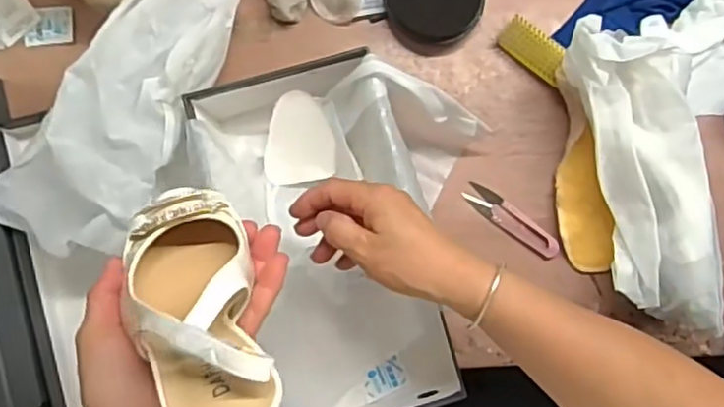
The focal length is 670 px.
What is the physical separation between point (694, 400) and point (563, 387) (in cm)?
8.1

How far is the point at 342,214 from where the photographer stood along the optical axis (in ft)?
1.562

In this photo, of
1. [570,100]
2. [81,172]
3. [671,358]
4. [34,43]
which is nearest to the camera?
[671,358]

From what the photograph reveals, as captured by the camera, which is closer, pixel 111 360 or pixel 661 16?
pixel 111 360

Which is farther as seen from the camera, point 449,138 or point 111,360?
point 449,138

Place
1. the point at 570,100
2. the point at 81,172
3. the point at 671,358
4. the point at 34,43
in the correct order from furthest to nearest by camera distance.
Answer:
the point at 34,43 > the point at 570,100 > the point at 81,172 > the point at 671,358

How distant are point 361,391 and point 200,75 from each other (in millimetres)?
308

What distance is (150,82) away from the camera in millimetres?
586

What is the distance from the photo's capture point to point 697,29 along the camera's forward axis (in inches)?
24.04

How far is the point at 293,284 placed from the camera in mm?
570

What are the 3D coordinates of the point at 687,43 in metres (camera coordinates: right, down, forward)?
(0.311, -0.153, 0.604)

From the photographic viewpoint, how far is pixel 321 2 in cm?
64.1

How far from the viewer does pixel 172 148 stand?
1.878 feet

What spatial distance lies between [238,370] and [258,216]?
292 millimetres

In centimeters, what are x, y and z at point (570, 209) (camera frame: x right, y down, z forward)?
(19.6, 0.6, 60.3)

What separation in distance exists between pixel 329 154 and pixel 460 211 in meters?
0.135

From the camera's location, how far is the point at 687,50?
60.3cm

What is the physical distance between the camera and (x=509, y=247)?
61.4 cm

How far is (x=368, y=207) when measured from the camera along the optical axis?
1.517 feet

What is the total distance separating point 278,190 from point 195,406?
32.8 cm

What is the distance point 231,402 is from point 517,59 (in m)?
0.447

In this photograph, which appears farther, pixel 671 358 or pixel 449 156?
pixel 449 156

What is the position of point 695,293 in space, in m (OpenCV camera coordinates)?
(0.282, 0.076, 0.530)
